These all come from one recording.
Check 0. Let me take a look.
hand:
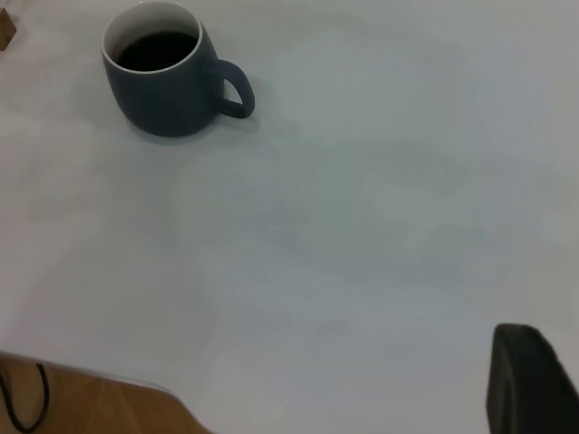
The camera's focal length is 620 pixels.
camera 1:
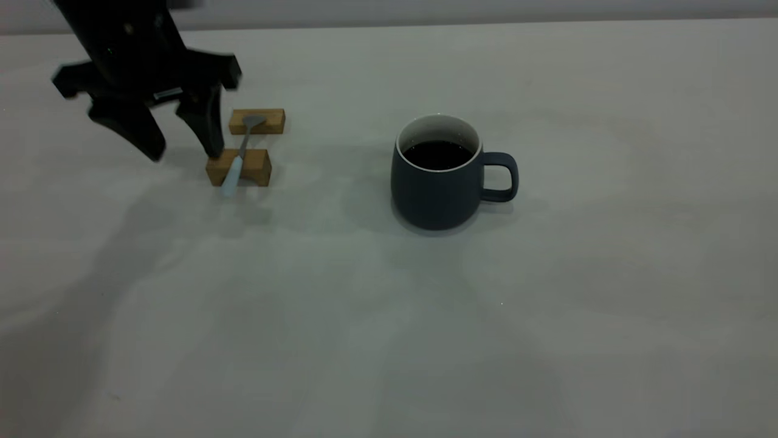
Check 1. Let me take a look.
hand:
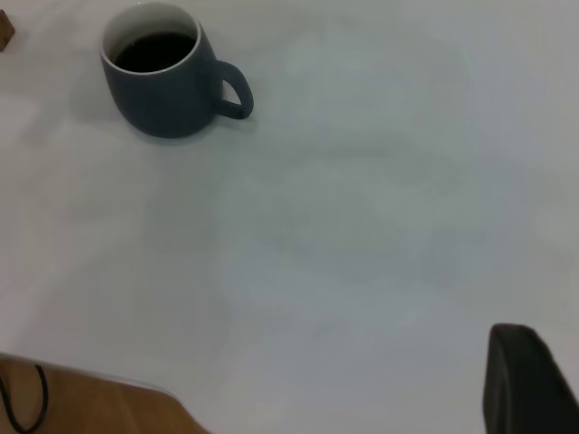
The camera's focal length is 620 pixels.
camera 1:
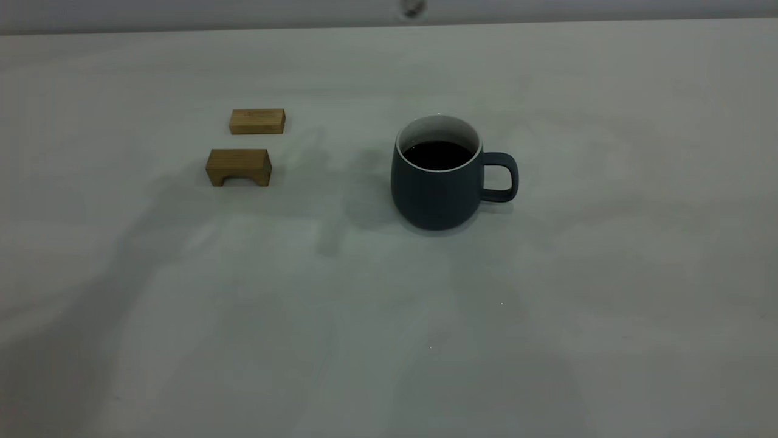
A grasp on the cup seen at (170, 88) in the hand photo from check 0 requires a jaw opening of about nine centimetres.
